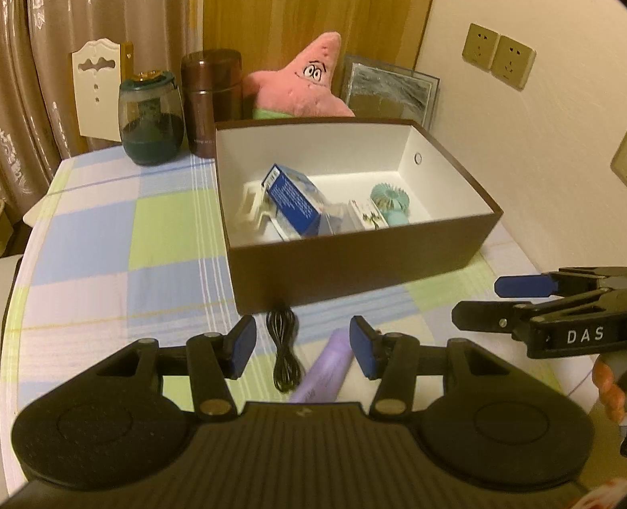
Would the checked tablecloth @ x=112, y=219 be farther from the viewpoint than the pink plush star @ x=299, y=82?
no
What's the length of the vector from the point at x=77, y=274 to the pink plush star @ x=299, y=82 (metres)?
0.48 m
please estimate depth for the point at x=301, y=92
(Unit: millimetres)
472 mm
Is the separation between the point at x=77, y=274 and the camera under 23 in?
yes
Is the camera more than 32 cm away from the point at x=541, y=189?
yes
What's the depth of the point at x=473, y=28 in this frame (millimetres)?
412 mm
